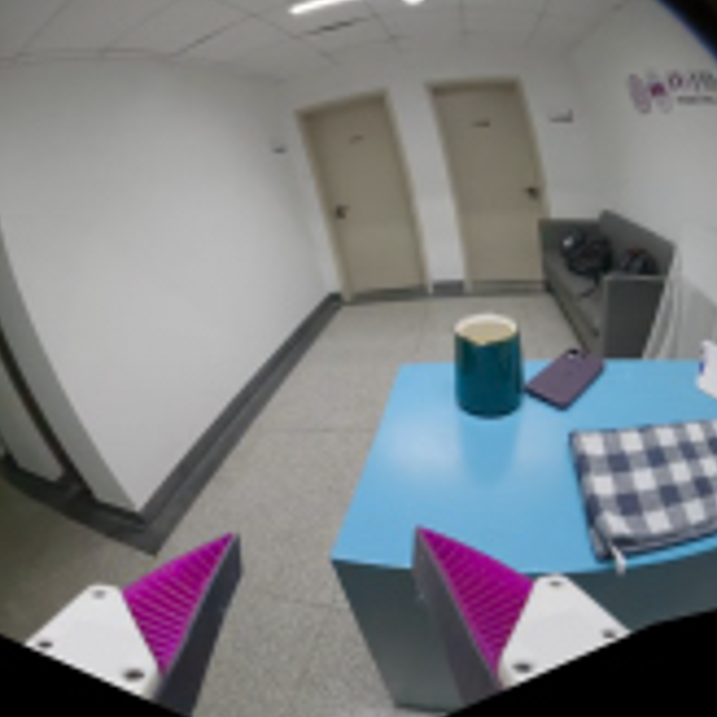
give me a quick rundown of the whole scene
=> A gripper with two magenta ridged fingers is open in front of a blue table holding a few small items. Behind it are two closed beige doors and a grey sofa with dark things on it. There's a purple logo on the right wall.
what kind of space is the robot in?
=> It's an indoor room or hallway with white walls and a speckled floor.
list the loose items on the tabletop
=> dark green cup, purple phone-like item, checked cloth, partly cut-off white item
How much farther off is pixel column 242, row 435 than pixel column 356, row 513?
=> Approx. 180.5cm.
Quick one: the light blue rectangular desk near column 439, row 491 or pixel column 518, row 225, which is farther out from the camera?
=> Pixel column 518, row 225.
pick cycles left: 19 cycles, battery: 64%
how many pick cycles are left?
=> 19 cycles
